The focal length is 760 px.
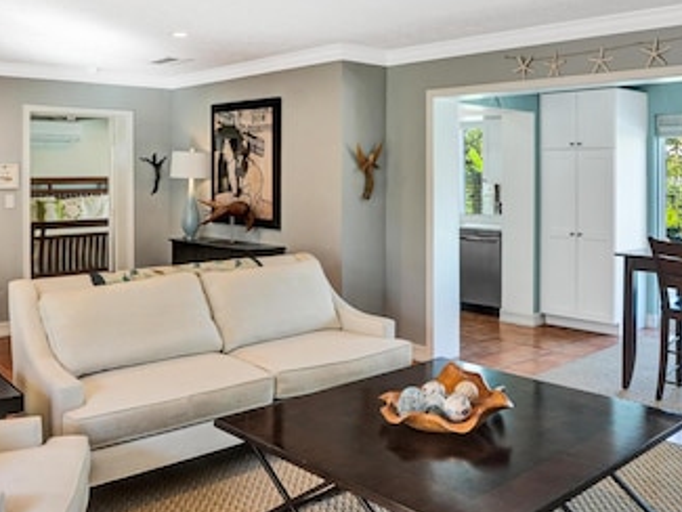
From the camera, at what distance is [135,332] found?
3.90 meters

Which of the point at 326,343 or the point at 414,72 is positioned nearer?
the point at 326,343

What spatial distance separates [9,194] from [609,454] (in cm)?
580

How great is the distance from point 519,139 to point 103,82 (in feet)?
12.7

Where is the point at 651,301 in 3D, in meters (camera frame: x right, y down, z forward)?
(2.80, 0.41, 6.69)

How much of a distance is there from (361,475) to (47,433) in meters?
1.64

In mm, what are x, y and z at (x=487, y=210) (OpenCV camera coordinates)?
(1491, -460, 7581)

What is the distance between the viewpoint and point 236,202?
6.68 meters

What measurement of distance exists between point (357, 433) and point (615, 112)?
172 inches

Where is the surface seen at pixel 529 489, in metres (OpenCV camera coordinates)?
(0.56, 0.69, 2.27)

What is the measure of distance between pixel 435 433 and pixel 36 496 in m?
1.28

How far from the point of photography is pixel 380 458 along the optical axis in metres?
2.55

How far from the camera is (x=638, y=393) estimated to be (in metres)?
4.79

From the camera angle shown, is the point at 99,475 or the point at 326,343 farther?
the point at 326,343

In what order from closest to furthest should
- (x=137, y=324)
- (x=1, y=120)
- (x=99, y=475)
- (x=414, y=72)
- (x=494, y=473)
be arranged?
(x=494, y=473) < (x=99, y=475) < (x=137, y=324) < (x=414, y=72) < (x=1, y=120)

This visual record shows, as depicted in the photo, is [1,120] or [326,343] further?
[1,120]

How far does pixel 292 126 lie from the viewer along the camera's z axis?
6.09 meters

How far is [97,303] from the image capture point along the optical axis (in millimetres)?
3907

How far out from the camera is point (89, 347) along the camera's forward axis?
3.75 meters

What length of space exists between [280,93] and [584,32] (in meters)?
2.61

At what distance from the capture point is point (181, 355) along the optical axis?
4.03 metres

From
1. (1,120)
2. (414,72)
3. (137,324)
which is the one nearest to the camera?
(137,324)

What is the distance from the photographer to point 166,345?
3974mm
